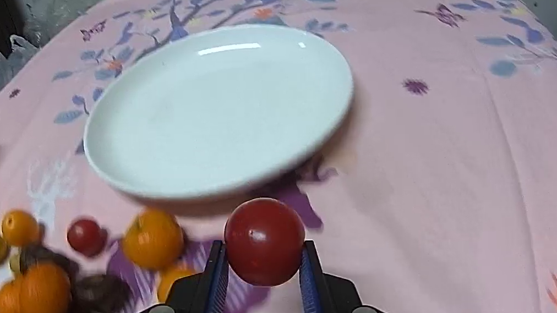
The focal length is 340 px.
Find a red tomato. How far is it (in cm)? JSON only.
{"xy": [264, 250], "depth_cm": 11.3}
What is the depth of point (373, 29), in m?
0.39
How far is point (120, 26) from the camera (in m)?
0.54
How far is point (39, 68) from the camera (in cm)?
50.7
